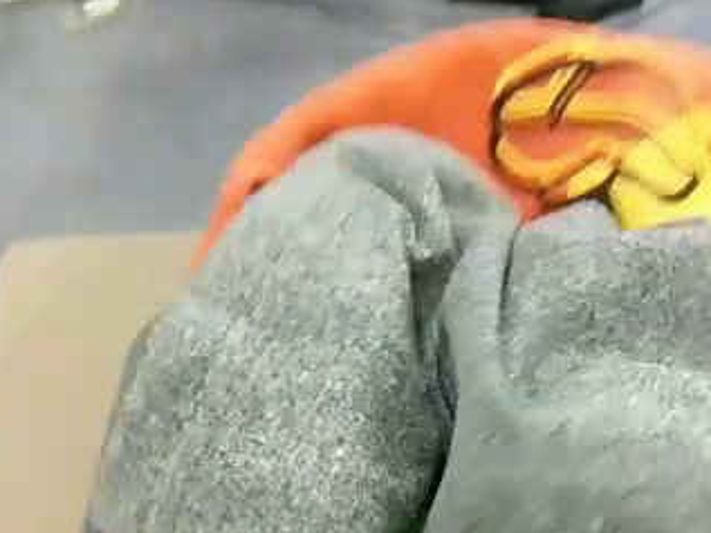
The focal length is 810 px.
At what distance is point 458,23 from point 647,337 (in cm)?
179.0

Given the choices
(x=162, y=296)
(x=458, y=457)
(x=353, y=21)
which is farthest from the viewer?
(x=353, y=21)

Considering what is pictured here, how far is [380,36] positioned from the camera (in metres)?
1.805

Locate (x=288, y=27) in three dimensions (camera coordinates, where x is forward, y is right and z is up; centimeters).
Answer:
(186.1, -16.2, 56.0)

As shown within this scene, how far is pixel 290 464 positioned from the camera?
11.7 centimetres

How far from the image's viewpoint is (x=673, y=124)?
0.199 metres

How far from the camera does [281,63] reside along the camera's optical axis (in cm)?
179.2

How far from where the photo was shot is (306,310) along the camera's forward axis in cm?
12.7

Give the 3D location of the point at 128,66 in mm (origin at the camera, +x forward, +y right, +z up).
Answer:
(1864, -539, 482)

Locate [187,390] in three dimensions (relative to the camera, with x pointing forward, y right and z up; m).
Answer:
(0.123, -0.026, -0.019)

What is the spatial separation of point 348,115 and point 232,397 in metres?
0.103

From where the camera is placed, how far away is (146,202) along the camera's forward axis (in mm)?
1617

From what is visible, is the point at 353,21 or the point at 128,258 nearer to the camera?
the point at 128,258

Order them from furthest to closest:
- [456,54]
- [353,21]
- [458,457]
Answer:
[353,21] → [456,54] → [458,457]

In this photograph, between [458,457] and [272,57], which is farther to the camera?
[272,57]

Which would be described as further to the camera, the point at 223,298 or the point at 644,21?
the point at 644,21

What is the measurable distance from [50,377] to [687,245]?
35.5 cm

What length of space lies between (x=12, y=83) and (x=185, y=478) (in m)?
2.024

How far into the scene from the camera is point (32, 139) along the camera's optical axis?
177.3 cm

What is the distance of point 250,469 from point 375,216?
0.157 feet

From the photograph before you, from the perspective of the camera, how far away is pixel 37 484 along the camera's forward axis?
0.368 metres

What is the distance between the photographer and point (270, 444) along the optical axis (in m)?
0.118

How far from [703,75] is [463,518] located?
16.9 centimetres
